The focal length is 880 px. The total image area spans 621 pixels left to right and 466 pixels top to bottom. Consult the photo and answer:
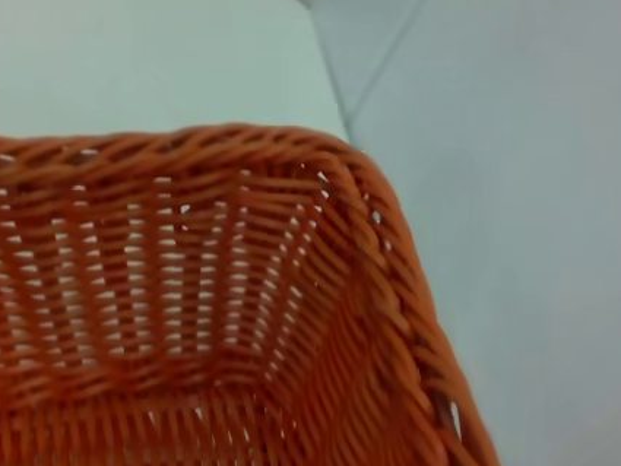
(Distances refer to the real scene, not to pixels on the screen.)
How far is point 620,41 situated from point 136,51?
314mm

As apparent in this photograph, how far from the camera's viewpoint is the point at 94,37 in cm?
56.4

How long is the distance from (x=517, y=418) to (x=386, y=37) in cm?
31.1

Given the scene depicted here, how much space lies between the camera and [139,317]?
33.5 centimetres

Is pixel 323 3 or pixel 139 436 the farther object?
pixel 323 3

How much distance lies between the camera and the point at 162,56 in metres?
0.588

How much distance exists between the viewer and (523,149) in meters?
0.421

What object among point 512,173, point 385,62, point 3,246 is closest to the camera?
point 3,246

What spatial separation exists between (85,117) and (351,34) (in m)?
0.246

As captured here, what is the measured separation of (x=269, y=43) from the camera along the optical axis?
0.678 meters

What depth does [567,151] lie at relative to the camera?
0.389m

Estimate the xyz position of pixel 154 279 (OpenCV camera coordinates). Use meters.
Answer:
(-0.057, 0.017, 0.322)

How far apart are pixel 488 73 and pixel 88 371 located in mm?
257

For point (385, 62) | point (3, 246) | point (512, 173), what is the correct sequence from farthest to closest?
point (385, 62) > point (512, 173) > point (3, 246)

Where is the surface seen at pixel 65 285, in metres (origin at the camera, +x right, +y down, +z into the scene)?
(-0.086, 0.019, 0.309)

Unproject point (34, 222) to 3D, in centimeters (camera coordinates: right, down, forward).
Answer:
(-8.9, -0.3, 28.4)

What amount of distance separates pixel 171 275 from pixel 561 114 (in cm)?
19.2

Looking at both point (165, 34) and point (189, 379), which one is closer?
point (189, 379)

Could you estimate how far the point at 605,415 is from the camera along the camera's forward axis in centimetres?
33.0

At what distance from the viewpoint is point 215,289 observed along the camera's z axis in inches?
13.25

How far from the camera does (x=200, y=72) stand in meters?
0.594

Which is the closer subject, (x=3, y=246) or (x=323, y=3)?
(x=3, y=246)

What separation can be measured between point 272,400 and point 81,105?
22.9 cm
